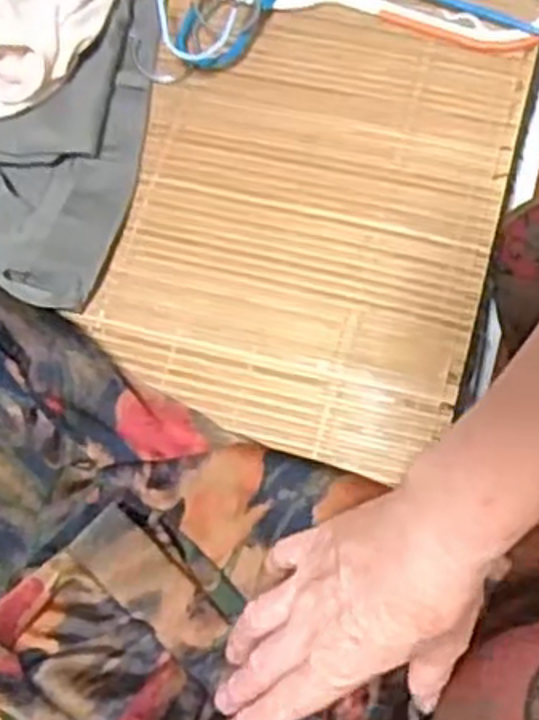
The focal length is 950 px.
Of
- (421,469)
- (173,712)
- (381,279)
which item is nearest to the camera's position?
(421,469)

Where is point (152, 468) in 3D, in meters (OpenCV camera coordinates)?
(-0.063, 0.058, 0.536)

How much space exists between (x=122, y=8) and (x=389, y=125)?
0.199m

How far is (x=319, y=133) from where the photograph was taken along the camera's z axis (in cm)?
61.3

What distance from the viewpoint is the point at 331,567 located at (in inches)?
17.52

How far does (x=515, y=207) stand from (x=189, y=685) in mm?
337

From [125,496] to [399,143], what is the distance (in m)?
0.277

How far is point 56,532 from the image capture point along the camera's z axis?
0.543 meters

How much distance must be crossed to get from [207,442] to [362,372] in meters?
0.098

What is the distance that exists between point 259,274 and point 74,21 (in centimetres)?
20.4

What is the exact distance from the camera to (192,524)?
54.2 centimetres

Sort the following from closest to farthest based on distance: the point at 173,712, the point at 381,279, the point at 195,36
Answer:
the point at 173,712 < the point at 381,279 < the point at 195,36

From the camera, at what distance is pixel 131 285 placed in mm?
599

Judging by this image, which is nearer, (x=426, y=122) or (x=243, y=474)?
(x=243, y=474)

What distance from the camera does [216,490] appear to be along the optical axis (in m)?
0.542

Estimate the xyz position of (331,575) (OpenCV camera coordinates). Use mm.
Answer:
(29, 98, 444)

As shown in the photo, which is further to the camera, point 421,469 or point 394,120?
point 394,120

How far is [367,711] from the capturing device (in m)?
0.460

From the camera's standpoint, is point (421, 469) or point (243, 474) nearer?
point (421, 469)

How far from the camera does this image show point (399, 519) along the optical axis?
42.7 cm

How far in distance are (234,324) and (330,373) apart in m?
0.067

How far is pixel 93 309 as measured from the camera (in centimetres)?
59.4

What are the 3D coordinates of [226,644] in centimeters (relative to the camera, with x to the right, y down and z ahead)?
(-2.2, 14.8, 51.7)
